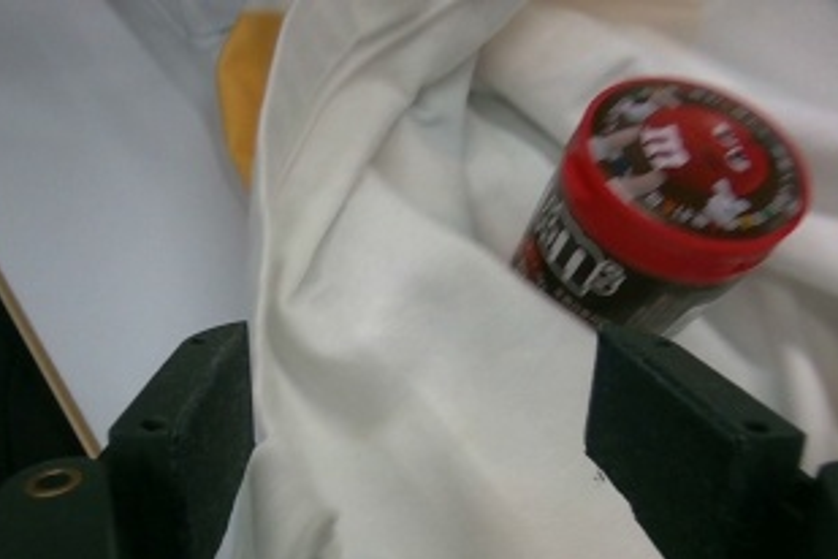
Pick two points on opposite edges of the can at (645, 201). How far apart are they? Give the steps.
Actual span ≈ 5.7 cm
Edge pixels: (566, 156), (757, 265)
Apparent span = √((757 − 566)² + (265 − 156)²) = 220 px
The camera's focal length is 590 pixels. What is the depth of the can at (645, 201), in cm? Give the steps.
Distance = focal length × actual span ÷ apparent span = 590 × 5.7 ÷ 220 = 15.3 cm
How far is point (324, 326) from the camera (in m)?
0.176
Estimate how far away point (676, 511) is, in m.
0.078
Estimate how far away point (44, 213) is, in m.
0.226
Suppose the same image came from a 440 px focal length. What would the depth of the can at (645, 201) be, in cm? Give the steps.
Distance = focal length × actual span ÷ apparent span = 440 × 5.7 ÷ 220 = 11.4 cm
